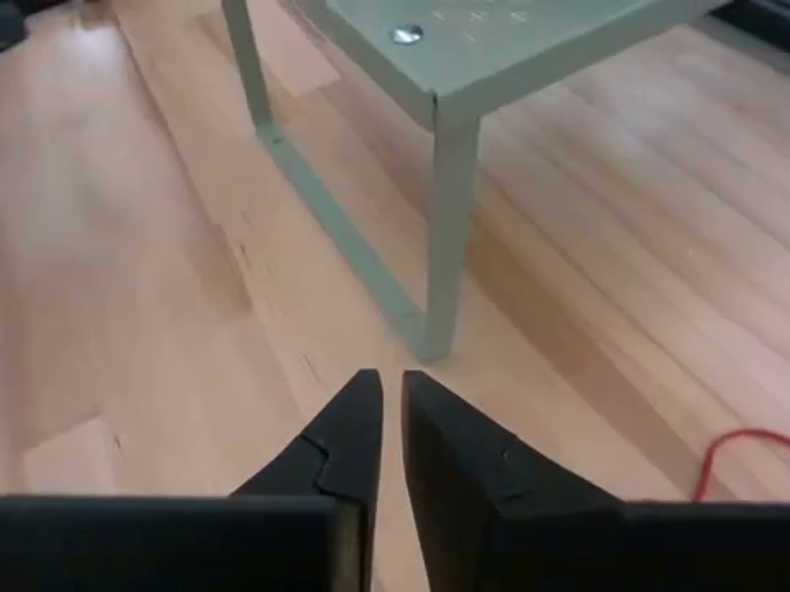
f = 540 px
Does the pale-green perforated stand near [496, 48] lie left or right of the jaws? Looks like right.
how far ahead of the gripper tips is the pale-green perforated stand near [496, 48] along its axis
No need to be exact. That'd be 6 centimeters.
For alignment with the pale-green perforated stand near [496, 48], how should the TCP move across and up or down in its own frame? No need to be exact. You'd move 3 centimeters to the right and 7 centimeters up.
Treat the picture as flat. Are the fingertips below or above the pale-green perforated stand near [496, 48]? In the picture, the fingertips are below the pale-green perforated stand near [496, 48].
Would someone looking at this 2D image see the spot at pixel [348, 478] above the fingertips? No.
